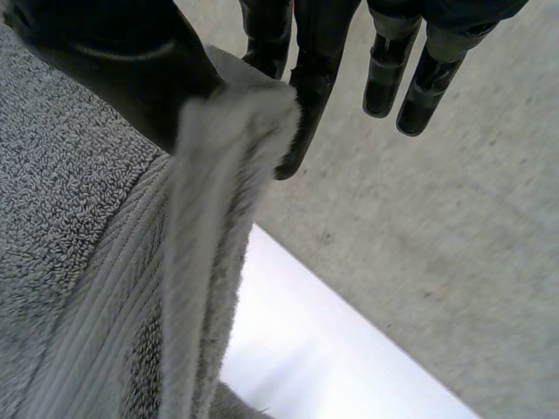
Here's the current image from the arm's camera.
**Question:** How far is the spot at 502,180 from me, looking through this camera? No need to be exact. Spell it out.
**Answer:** fifty-four centimetres

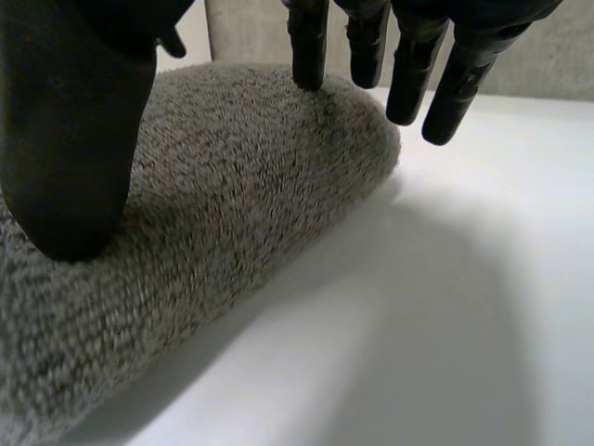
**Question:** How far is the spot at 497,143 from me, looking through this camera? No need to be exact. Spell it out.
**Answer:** forty-two centimetres

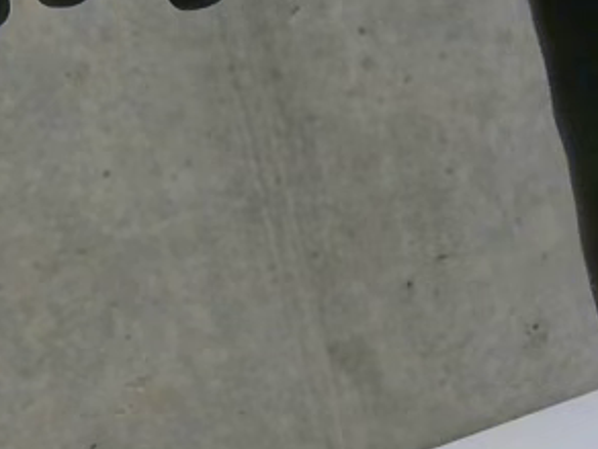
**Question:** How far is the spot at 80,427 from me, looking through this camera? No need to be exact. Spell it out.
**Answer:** sixty-five centimetres

